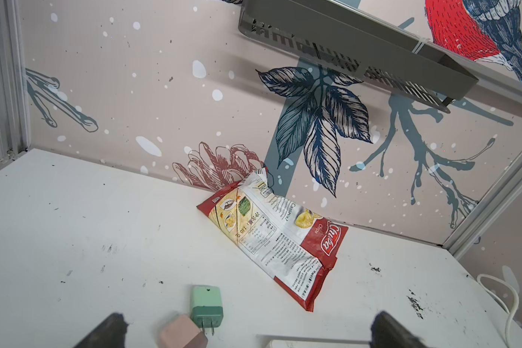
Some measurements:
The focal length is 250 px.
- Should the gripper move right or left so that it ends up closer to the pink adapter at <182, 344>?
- Left
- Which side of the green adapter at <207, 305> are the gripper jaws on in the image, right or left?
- Right
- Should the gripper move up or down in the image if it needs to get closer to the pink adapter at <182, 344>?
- Down
